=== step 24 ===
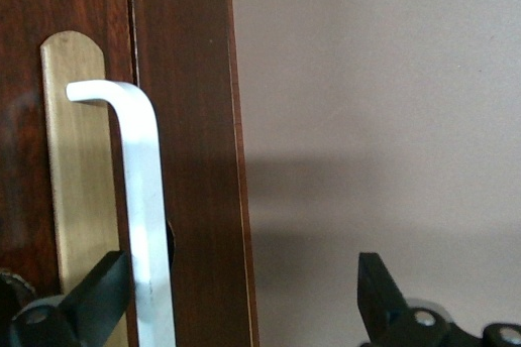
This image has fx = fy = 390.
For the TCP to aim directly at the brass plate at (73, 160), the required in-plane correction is 6.3 centimetres to the left and 5.0 centimetres up.
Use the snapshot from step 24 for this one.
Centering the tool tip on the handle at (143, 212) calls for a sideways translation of 3.3 centimetres to the left.
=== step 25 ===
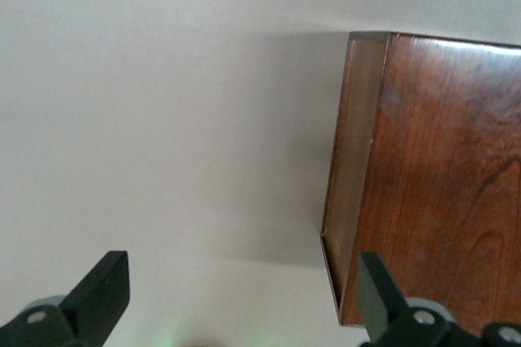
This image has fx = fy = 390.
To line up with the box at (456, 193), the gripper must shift right.
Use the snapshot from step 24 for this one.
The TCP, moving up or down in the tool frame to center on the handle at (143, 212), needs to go 3.4 centimetres up.
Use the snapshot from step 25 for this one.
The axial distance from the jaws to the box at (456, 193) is 25.7 centimetres.
